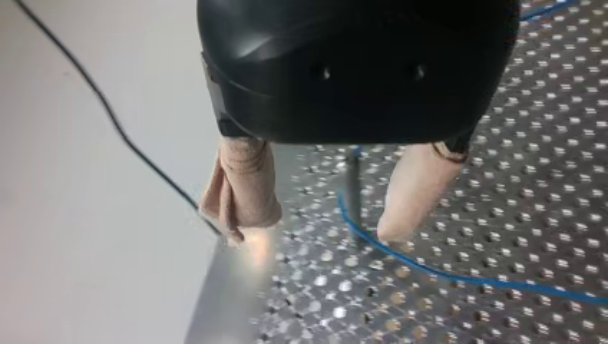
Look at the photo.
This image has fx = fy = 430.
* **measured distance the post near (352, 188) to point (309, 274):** 79 mm.
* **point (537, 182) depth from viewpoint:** 344 mm.
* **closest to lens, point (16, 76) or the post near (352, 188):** The post near (352, 188).
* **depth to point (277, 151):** 383 mm.
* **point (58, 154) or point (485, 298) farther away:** Point (58, 154).
